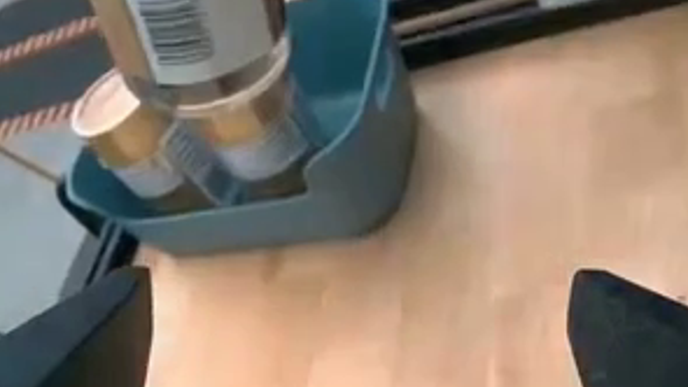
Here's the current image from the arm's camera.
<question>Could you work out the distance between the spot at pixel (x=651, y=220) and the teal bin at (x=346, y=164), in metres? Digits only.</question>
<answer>0.144</answer>
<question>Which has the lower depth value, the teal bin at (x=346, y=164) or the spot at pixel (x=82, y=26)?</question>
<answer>teal bin at (x=346, y=164)</answer>
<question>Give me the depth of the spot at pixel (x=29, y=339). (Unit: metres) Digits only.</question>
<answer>0.080</answer>
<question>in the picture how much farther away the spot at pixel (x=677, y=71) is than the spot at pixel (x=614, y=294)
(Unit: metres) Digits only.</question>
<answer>0.304</answer>
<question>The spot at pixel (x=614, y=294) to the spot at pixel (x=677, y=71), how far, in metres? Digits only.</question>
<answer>0.343</answer>
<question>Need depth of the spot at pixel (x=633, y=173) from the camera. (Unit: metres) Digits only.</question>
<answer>0.374</answer>
